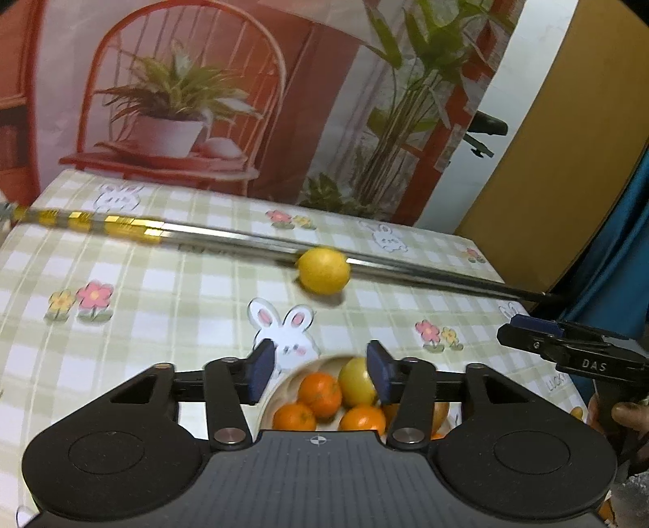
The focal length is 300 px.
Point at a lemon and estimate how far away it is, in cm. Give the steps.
Location: (323, 271)
Edges: (297, 271), (351, 271)
Apparent size = 351 - 297 = 54 px
True size ≈ 6.2 cm
Distance from the camera = focal length × true size / apparent size = 300 × 6.2 / 54 = 34.4 cm
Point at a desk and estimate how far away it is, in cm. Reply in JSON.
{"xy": [162, 293], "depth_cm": 28.5}
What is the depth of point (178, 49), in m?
0.388
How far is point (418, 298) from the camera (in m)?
0.435
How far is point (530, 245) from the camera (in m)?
0.616
